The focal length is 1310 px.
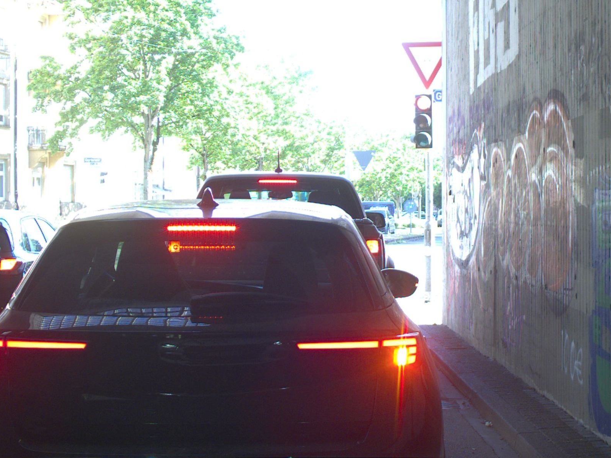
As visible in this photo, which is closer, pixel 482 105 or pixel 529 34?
pixel 529 34

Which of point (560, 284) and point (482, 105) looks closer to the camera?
point (560, 284)

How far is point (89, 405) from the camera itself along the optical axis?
170 inches

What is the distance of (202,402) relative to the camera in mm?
4274

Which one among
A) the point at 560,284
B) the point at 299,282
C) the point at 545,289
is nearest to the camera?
the point at 299,282

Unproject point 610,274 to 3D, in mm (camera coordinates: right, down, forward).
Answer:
(1833, 270, 7844)

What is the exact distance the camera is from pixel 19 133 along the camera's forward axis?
2364 inches

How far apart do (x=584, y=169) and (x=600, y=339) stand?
3.87ft

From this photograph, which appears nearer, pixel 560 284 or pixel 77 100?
pixel 560 284

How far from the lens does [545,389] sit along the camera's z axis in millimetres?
10005

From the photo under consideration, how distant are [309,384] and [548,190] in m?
5.92

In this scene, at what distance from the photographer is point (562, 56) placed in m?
9.31

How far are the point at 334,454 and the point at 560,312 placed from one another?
17.8ft

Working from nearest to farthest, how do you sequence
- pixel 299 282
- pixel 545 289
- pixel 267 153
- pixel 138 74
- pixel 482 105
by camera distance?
1. pixel 299 282
2. pixel 545 289
3. pixel 482 105
4. pixel 138 74
5. pixel 267 153

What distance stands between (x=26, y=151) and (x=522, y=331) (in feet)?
171

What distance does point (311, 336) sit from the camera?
4.43m

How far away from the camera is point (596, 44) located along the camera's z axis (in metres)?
8.22

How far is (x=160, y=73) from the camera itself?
188 ft

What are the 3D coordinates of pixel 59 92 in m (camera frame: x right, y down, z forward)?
(-10.42, -5.74, 55.62)

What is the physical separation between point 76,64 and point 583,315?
57.4 m

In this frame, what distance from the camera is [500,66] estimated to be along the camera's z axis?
12155 millimetres

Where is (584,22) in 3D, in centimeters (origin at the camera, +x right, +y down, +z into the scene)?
(184, -135, 861)

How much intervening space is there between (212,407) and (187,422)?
3.9 inches
